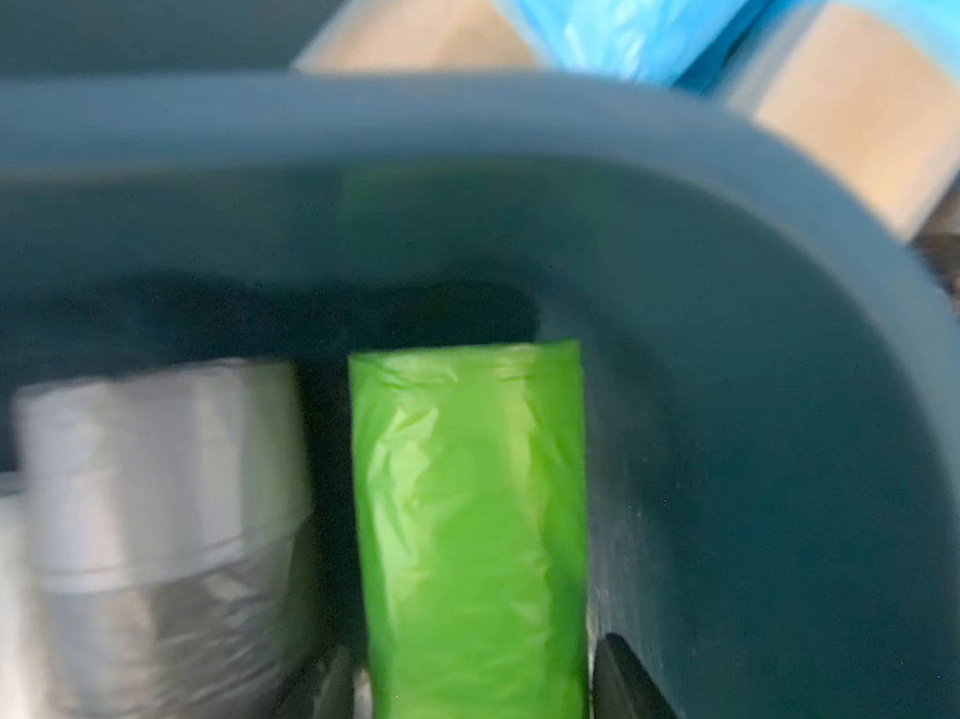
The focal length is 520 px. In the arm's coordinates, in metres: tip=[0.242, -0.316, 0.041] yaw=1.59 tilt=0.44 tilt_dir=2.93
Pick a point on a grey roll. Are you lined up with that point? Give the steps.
Grey roll: pixel (140, 694)
Spot straight below the gripper: (466, 640)
Offset right in the image ≈ -0.048 m
Offset up in the image ≈ 0.006 m, ignoring height (the point only appears below the landing spot because of the viewpoint)
Image right, in the arm's axes = (cos(yaw), sin(yaw)) = (cos(1.59), sin(1.59)) = (-0.019, 1.000)
Image up, in the arm's axes = (-sin(yaw), cos(yaw)) = (-1.000, -0.019)
Move = offset right * image right + offset up * image up = -0.048 * (-0.019, 1.000) + 0.006 * (-1.000, -0.019) = (-0.005, -0.048) m
Target = tip + move = (0.242, -0.316) + (-0.005, -0.048) = (0.237, -0.364) m
Length of the move = sqrt((-0.005)^2 + (-0.048)^2) = 0.048 m
Lined up (within 0.02 m)? 0.048 >= 0.02, so no
